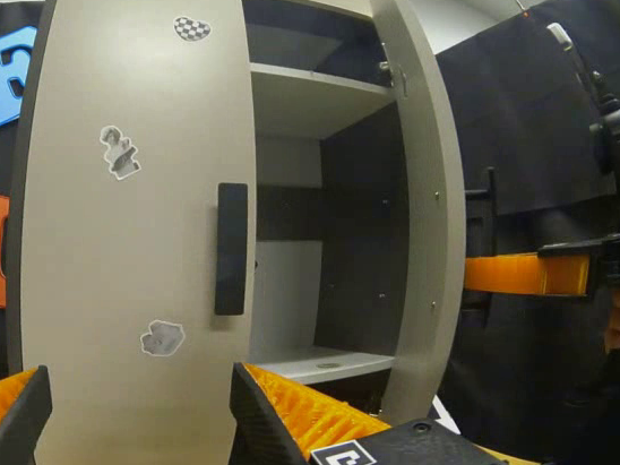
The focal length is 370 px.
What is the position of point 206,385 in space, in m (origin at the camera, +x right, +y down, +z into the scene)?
(-0.092, 0.180, 0.335)

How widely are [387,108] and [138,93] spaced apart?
35.0cm

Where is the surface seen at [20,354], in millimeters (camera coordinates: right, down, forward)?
(-260, 145, 246)

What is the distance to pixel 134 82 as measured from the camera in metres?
0.305

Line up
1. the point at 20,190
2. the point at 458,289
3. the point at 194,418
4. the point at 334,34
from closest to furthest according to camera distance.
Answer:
the point at 20,190 → the point at 194,418 → the point at 458,289 → the point at 334,34

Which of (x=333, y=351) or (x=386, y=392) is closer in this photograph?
(x=386, y=392)

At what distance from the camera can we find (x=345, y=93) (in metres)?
0.465

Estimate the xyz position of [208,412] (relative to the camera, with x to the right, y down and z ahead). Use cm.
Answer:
(-8.8, 22.0, 33.7)

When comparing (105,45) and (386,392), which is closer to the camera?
(105,45)

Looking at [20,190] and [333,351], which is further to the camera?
[333,351]

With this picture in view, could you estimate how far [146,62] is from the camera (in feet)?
1.026

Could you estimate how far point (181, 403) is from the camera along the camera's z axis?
0.323 metres

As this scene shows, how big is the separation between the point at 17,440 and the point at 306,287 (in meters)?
0.638

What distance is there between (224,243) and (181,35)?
268 millimetres

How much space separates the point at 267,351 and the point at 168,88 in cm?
55.9

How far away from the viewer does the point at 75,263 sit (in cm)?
27.5

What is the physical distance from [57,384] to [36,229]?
18.2 cm

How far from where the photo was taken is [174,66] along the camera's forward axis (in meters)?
0.327

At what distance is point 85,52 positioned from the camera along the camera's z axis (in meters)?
0.280

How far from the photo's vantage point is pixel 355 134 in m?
0.585

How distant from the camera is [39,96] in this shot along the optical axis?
255 mm

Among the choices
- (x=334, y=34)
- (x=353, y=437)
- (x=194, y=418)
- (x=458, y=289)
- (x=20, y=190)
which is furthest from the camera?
(x=334, y=34)

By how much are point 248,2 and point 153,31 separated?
0.173 metres
